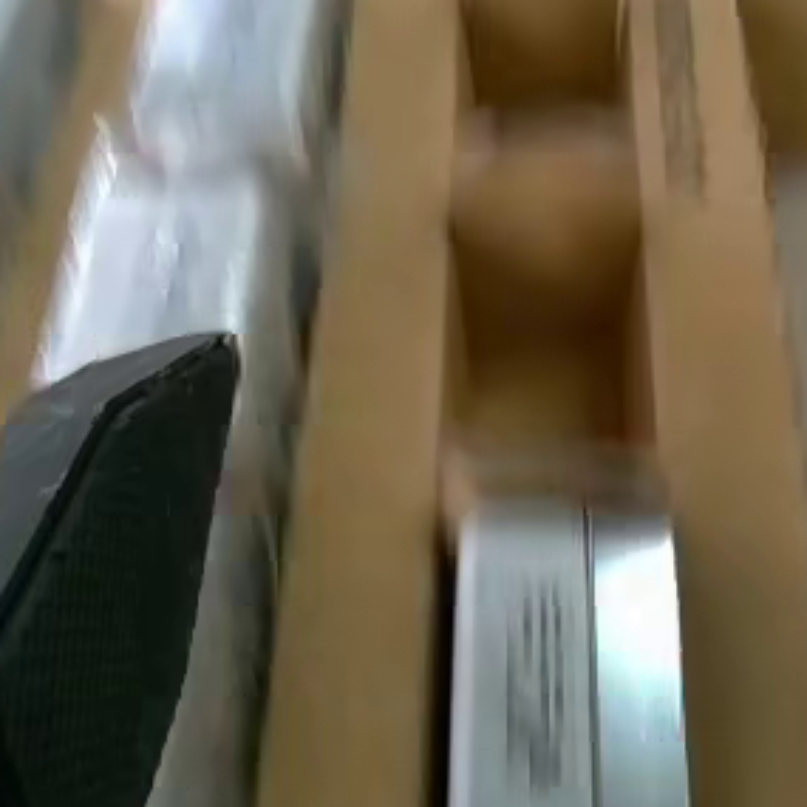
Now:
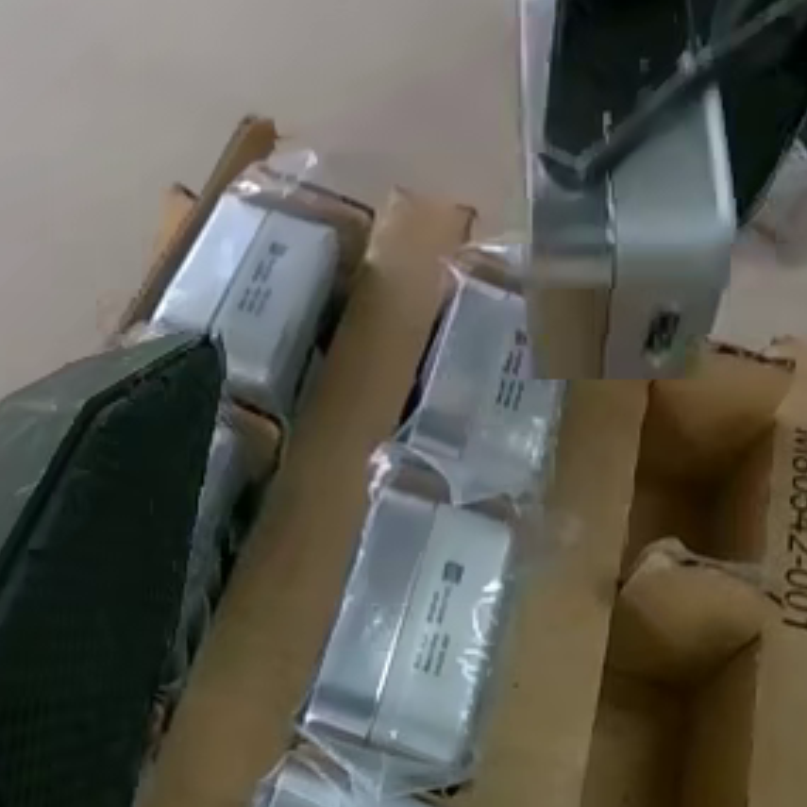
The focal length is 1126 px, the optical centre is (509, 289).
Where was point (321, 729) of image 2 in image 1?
hidden
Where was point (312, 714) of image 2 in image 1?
hidden
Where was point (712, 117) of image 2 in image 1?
out of view
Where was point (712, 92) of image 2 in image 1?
out of view
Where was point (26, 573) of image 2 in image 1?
on the gripper
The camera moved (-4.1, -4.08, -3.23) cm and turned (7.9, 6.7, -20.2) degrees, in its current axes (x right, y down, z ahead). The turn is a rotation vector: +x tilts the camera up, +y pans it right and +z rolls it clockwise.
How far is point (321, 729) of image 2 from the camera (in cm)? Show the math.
Match in image 1: hidden, so can't triangulate
Depth by eye ≈ 14.3 cm
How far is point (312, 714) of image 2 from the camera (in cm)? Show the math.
Match in image 1: hidden, so can't triangulate
Depth by eye ≈ 14.4 cm
